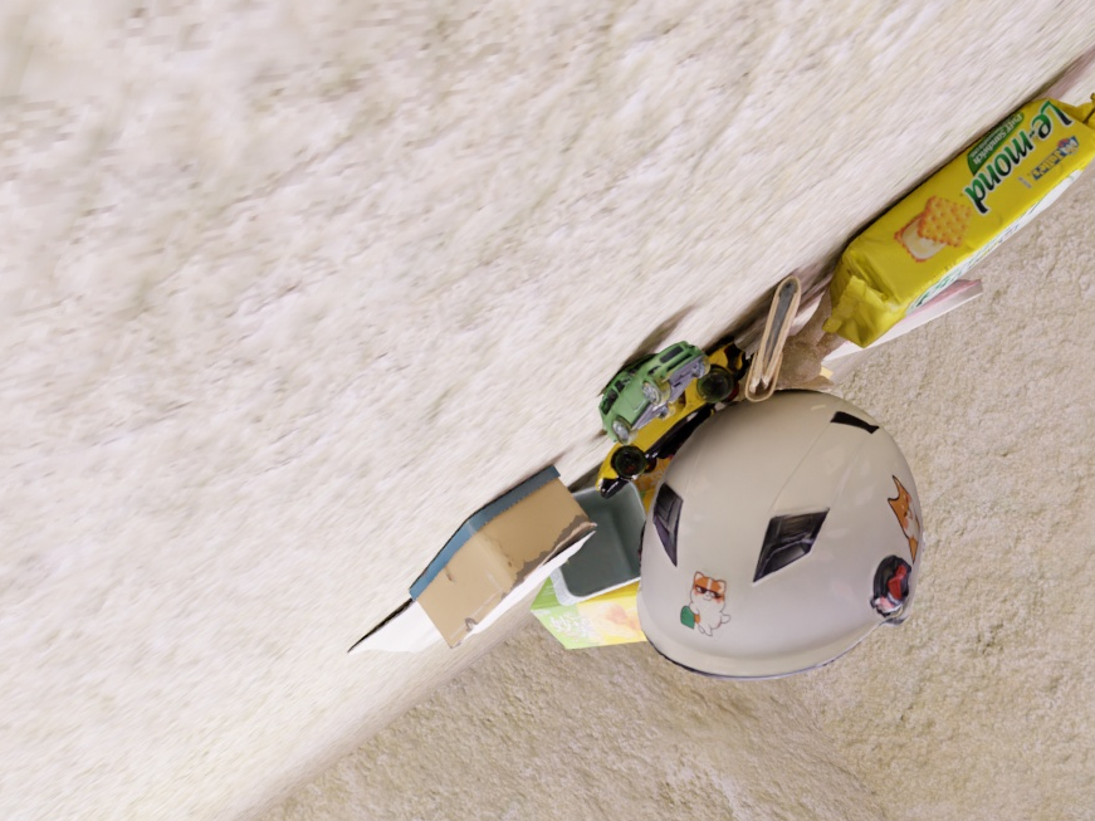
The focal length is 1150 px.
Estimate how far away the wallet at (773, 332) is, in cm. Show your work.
Opposite edges: (797, 276), (753, 402)
Actual span ≈ 9.8 cm
Span in pixels = √((797 − 753)² + (402 − 276)²) = 133 px
Distance = focal length × actual span / span in pixels = 1150 × 9.8 / 133 = 84.7 cm
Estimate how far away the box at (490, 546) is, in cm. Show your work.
Opposite edges: (423, 611), (575, 500)
Actual span ≈ 13.9 cm
Span in pixels = √((575 − 423)² + (611 − 500)²) = 188 px
Distance = focal length × actual span / span in pixels = 1150 × 13.9 / 188 = 85.0 cm
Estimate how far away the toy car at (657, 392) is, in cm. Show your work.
Opposite edges: (602, 427), (703, 352)
Actual span ≈ 7.5 cm
Span in pixels = √((703 − 602)² + (427 − 352)²) = 126 px
Distance = focal length × actual span / span in pixels = 1150 × 7.5 / 126 = 68.5 cm
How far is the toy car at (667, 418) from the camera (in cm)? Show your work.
Opposite edges: (732, 341), (597, 490)
Actual span ≈ 15.1 cm
Span in pixels = √((732 − 597)² + (490 − 341)²) = 201 px
Distance = focal length × actual span / span in pixels = 1150 × 15.1 / 201 = 86.4 cm
